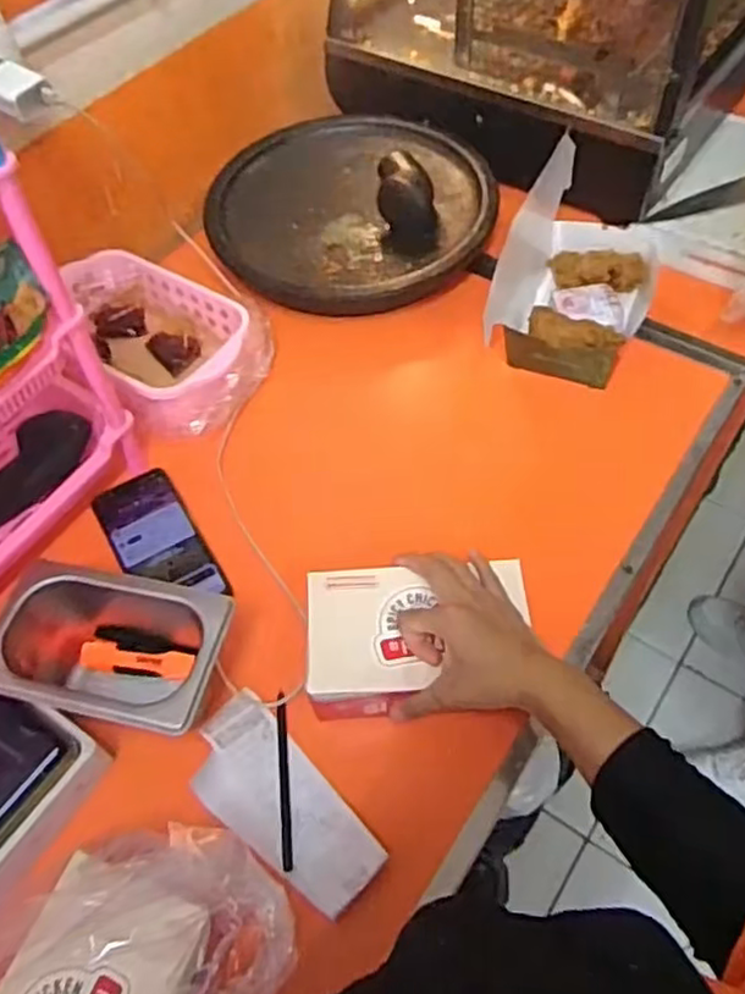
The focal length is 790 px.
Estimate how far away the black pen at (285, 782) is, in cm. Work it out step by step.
Opposite edges: (280, 692), (287, 872)
Actual size across the view: about 14.2 cm
Size in the image = sqrt((287 - 280)^2 + (872 - 692)^2) = 180 px
Distance from the camera = focal length * actual size / size in the image = 790 * 14.2 / 180 = 62.3 cm
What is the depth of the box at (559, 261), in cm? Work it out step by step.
Opposite edges: (564, 134), (603, 387)
Actual size across the view: about 27.2 cm
Size in the image = sqrt((603 - 564)^2 + (387 - 134)^2) = 256 px
Distance from the camera = focal length * actual size / size in the image = 790 * 27.2 / 256 = 83.9 cm
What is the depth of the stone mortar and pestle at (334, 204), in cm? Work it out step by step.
Opposite edges: (202, 215), (497, 215)
Actual size across the view: about 36.1 cm
Size in the image = 497 - 202 = 295 px
Distance from the camera = focal length * actual size / size in the image = 790 * 36.1 / 295 = 96.7 cm
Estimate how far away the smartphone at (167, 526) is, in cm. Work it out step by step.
Opposite edges: (154, 468), (225, 595)
Actual size across the view: about 13.8 cm
Size in the image = sqrt((225 - 154)^2 + (595 - 468)^2) = 145 px
Distance from the camera = focal length * actual size / size in the image = 790 * 13.8 / 145 = 75.2 cm
